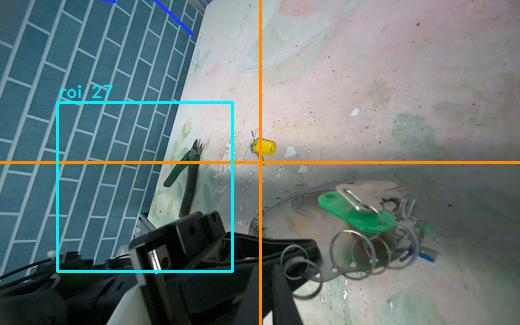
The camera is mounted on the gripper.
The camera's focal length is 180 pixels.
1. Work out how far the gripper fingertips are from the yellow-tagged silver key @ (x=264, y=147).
around 233 mm
